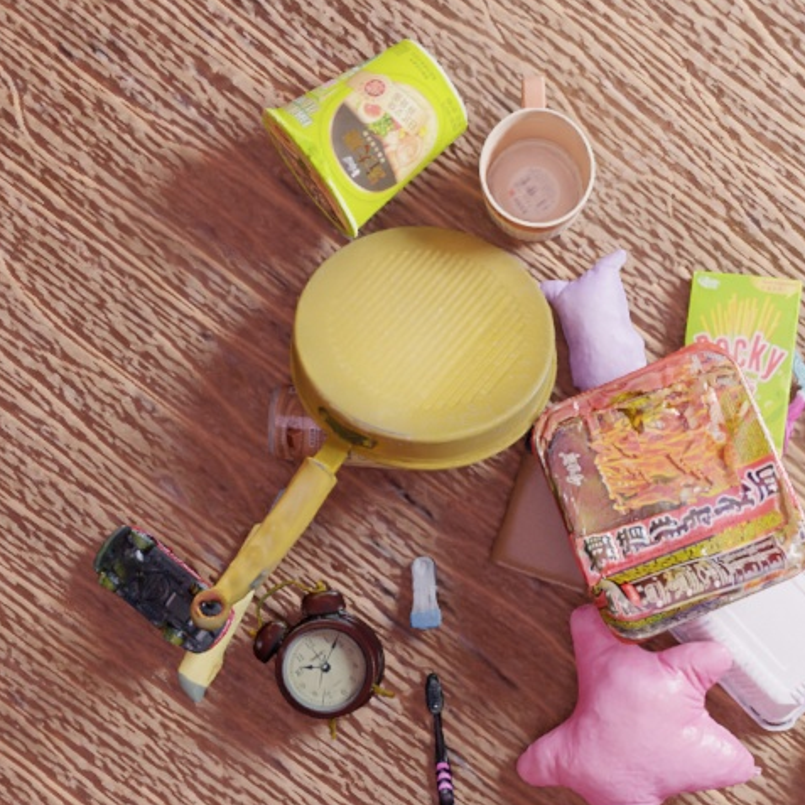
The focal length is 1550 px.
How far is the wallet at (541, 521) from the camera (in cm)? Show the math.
Edge pixels: (527, 452), (575, 590)
True size parallel to the image plane ≈ 11.4 cm
Apparent size = √((575 - 527)² + (590 - 452)²) = 146 px
Distance = focal length · true size / apparent size = 1550 · 11.4 / 146 = 121.0 cm
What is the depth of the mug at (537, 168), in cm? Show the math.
Edge pixels: (536, 73), (536, 242)
True size parallel to the image plane ≈ 12.5 cm
Apparent size = 242 - 73 = 169 px
Distance = focal length · true size / apparent size = 1550 · 12.5 / 169 = 114.6 cm
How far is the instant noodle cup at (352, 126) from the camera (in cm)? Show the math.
Edge pixels: (297, 181), (447, 76)
True size parallel to the image plane ≈ 13.6 cm
Apparent size = √((447 - 297)² + (181 - 76)²) = 183 px
Distance = focal length · true size / apparent size = 1550 · 13.6 / 183 = 115.2 cm
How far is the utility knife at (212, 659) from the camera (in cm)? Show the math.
Edge pixels: (273, 525), (183, 692)
True size parallel to the image plane ≈ 14.6 cm
Apparent size = √((273 - 183)² + (692 - 525)²) = 190 px
Distance = focal length · true size / apparent size = 1550 · 14.6 / 190 = 119.1 cm
